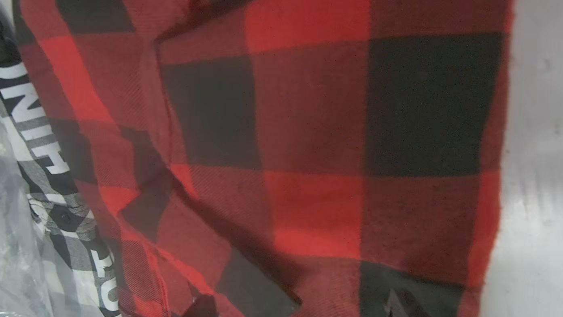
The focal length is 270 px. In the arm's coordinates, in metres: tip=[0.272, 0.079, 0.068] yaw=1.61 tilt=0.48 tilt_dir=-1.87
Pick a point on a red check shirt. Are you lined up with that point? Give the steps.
Red check shirt: at (318, 106)
Where the gripper would land: (313, 243)
Error right in the picture ≈ 0.000 m
Error up in the picture ≈ 0.059 m
Picture right, in the arm's axes = (cos(yaw), sin(yaw)) = (cos(1.61), sin(1.61)) = (-0.039, 0.999)
Picture up, in the arm's axes = (-sin(yaw), cos(yaw)) = (-0.999, -0.039)
Move = error right × picture right + error up × picture up = 0.000 × (-0.039, 0.999) + 0.059 × (-0.999, -0.039) = (-0.059, -0.002) m
New position = tip + move = (0.272, 0.079) + (-0.059, -0.002) = (0.213, 0.077) m
Distance to move = √((-0.059)² + (-0.002)²) = 0.059 m
Lined up (within 0.02 m)? 0.059 ≥ 0.02, so no
